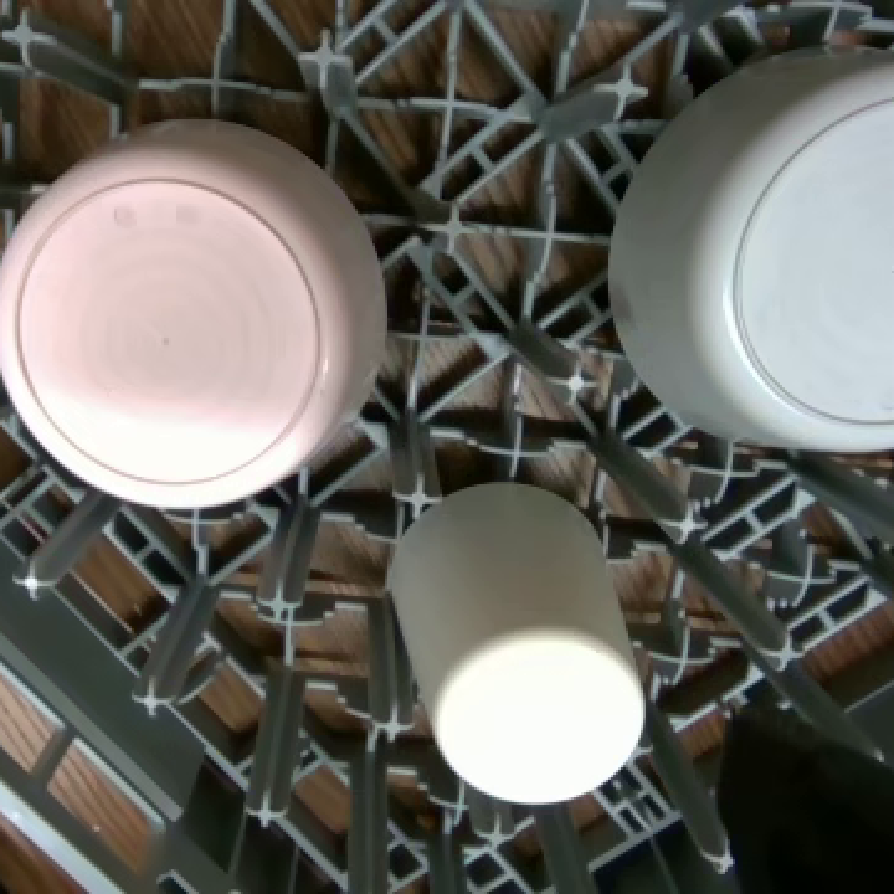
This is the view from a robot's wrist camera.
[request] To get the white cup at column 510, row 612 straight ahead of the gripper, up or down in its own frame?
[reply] Down
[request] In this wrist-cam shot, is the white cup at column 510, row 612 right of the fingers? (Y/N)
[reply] Y
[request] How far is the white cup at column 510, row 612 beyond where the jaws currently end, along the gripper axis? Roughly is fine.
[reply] Roughly 105 mm
